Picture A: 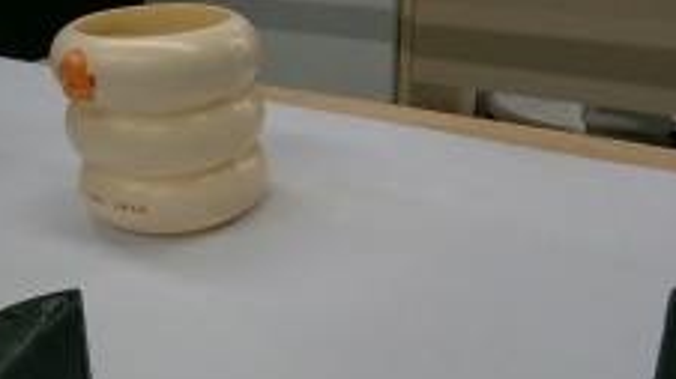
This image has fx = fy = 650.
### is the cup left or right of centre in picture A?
Left

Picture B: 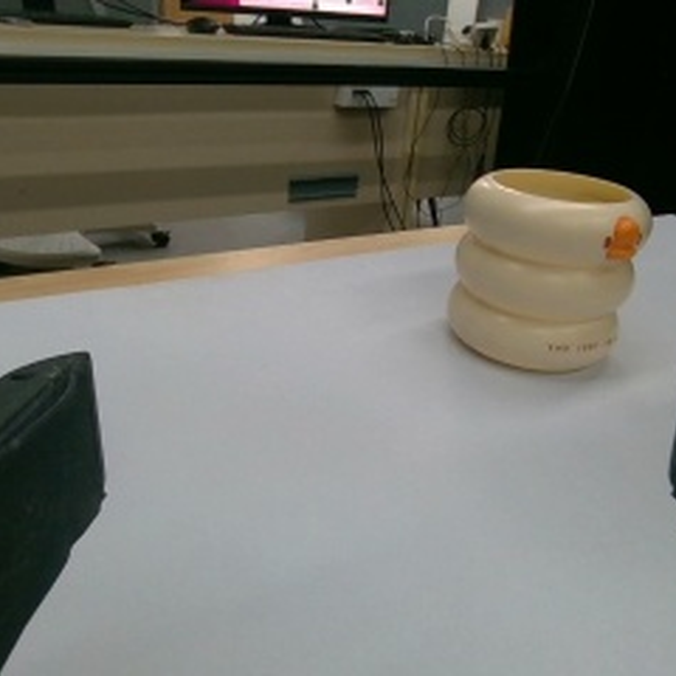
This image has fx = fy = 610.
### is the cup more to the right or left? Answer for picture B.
Right

